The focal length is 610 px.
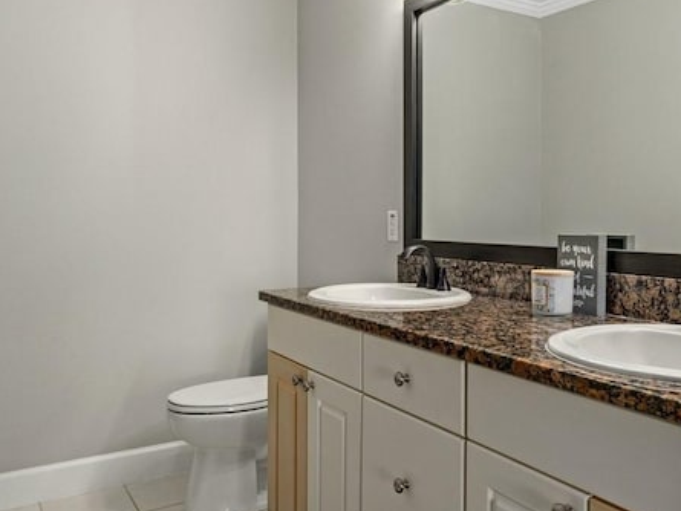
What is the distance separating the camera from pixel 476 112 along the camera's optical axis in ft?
6.47

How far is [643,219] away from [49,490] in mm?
2429

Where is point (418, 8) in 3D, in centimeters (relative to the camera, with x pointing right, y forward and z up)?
(28, 216, 89)

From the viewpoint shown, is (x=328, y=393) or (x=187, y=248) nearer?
(x=328, y=393)

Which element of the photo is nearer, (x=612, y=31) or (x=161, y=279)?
(x=612, y=31)

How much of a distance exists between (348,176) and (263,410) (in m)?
1.02

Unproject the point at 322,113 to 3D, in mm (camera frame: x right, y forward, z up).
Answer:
(-83, 2825, 655)

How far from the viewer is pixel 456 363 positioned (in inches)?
48.0

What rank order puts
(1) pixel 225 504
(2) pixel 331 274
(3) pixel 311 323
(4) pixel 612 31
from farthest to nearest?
1. (2) pixel 331 274
2. (1) pixel 225 504
3. (3) pixel 311 323
4. (4) pixel 612 31

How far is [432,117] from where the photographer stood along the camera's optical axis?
216 centimetres

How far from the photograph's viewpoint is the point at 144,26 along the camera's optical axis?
2672 mm

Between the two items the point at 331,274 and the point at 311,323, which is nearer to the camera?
the point at 311,323

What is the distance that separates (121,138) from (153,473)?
145cm

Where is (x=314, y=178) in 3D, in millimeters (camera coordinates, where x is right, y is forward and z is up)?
(-121, 2910, 367)

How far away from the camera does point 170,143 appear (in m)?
2.75

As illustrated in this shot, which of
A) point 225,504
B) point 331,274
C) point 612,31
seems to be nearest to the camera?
point 612,31

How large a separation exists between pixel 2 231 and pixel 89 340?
1.80ft

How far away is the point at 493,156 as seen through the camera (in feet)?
6.24

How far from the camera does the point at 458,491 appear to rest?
1.23 m

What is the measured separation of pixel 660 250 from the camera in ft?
4.63

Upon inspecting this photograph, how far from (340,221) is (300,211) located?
39cm

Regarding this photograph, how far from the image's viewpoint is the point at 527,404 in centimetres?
106

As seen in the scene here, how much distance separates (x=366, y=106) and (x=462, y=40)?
586 millimetres
